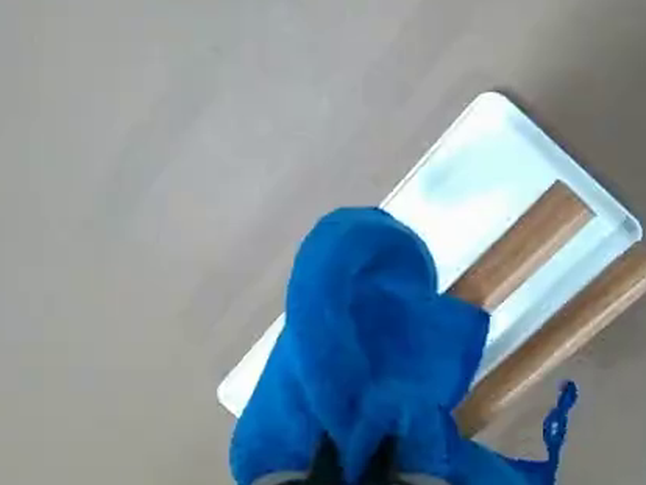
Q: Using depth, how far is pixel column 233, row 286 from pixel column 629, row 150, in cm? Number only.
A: 22.2
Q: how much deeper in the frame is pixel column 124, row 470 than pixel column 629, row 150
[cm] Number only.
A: 14.8
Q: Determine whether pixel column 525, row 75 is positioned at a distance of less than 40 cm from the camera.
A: yes
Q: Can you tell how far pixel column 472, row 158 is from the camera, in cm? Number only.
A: 29.0
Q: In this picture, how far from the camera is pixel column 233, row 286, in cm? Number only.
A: 35.3
